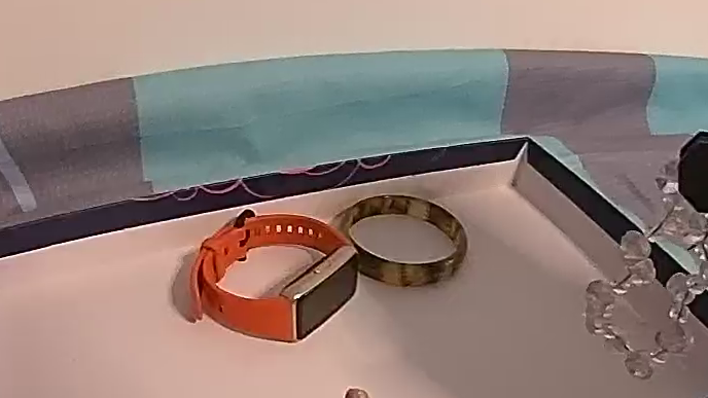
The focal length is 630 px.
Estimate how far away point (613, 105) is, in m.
0.48
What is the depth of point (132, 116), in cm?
32.5
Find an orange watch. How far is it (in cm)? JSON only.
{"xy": [320, 290], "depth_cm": 24.6}
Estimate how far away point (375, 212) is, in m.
0.32
